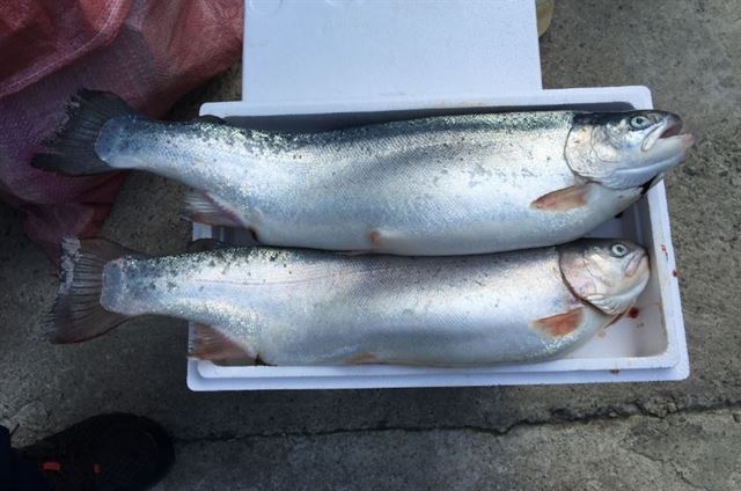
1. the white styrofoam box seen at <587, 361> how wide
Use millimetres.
317 mm
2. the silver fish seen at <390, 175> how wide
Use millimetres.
135 mm
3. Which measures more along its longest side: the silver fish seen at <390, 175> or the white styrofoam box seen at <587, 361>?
The silver fish
